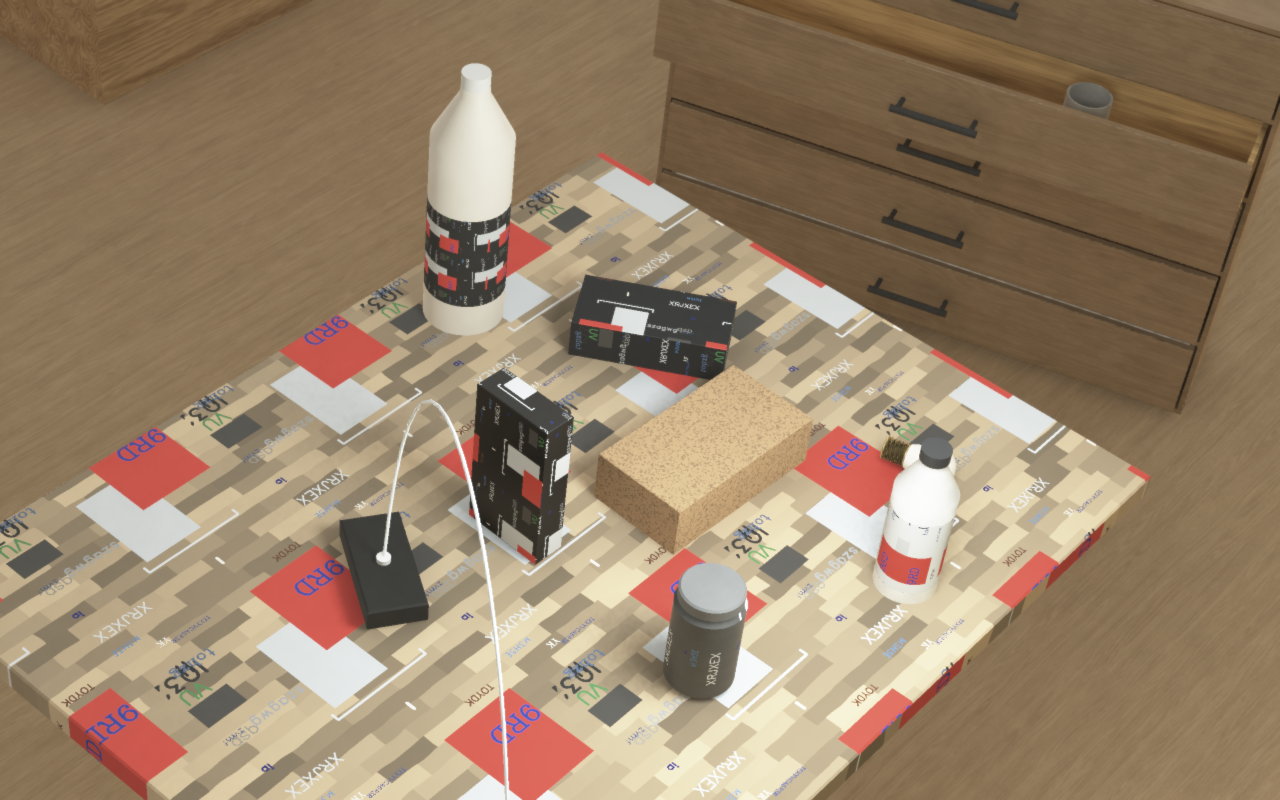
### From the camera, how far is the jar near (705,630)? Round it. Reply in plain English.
The camera is separated from the jar near (705,630) by 7 feet.

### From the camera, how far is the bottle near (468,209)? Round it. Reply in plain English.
The camera is separated from the bottle near (468,209) by 8 feet.

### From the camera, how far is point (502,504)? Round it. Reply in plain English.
The camera is separated from point (502,504) by 7 feet.

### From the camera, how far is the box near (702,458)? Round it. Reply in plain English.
The camera is separated from the box near (702,458) by 8 feet.

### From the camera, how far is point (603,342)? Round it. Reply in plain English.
The camera is separated from point (603,342) by 8 feet.

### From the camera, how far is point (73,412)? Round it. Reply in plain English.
The camera is separated from point (73,412) by 11 feet.

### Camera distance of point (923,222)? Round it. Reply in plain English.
Point (923,222) lies at roughly 12 feet from the camera.

